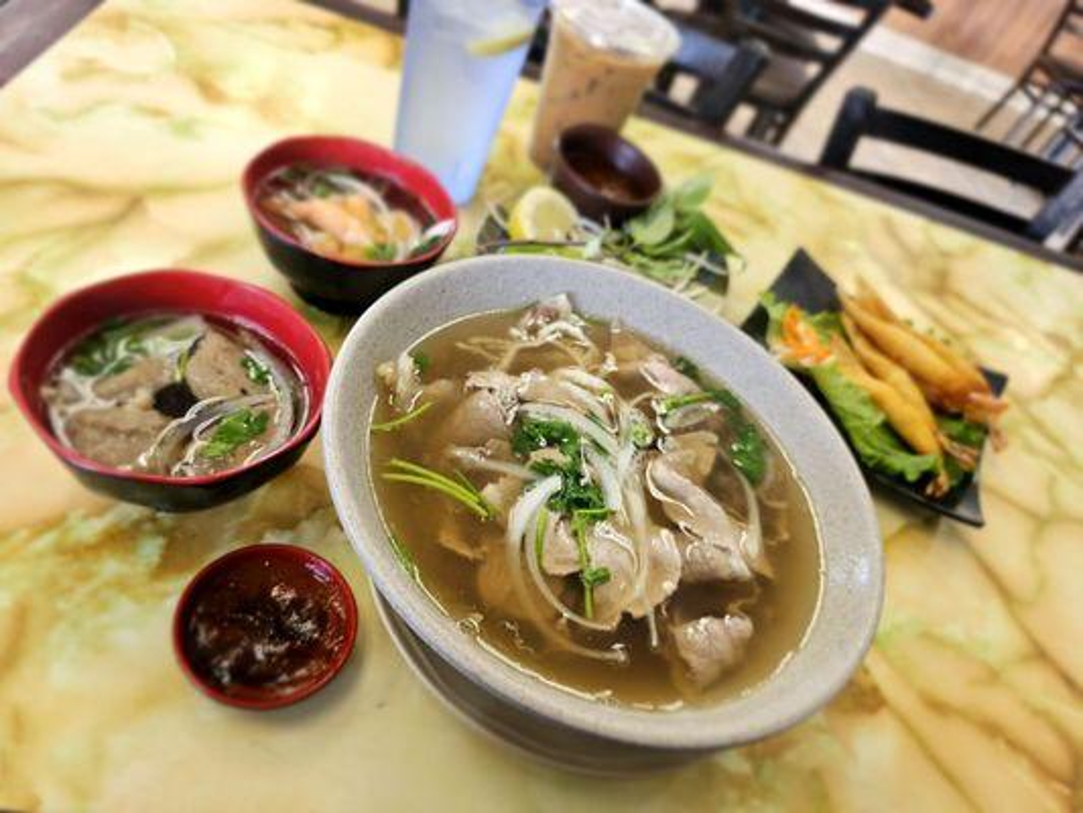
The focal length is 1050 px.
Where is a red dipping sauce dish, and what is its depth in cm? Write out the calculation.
Pixel: (265, 627)
Opposite edges: (177, 651), (354, 602)
Apparent span = √((354 − 177)² + (651 − 602)²) = 184 px
True span ≈ 6.5 cm
Distance = focal length × true span ÷ apparent span = 1050 × 6.5 ÷ 184 = 37.1 cm
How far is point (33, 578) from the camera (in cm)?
37.9
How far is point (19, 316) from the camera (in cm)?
45.5
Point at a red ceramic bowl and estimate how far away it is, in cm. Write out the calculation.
Pixel: (171, 299)
Opposite edges: (13, 364), (326, 381)
Apparent span = √((326 − 13)² + (381 − 364)²) = 313 px
True span ≈ 12.4 cm
Distance = focal length × true span ÷ apparent span = 1050 × 12.4 ÷ 313 = 41.6 cm
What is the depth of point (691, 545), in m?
0.42
